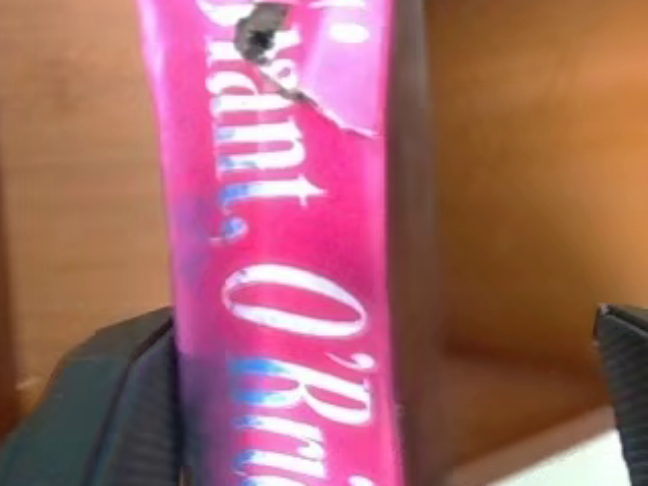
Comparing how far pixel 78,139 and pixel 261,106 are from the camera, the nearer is pixel 261,106.
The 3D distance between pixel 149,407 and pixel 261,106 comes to 3.3 cm.
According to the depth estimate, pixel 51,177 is 27.8 cm from the camera.
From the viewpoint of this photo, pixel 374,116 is 8.3 cm away.
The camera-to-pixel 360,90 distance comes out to 8.3 cm.
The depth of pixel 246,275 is 8.5 cm.
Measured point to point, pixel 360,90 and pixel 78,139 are 21.4 cm apart.
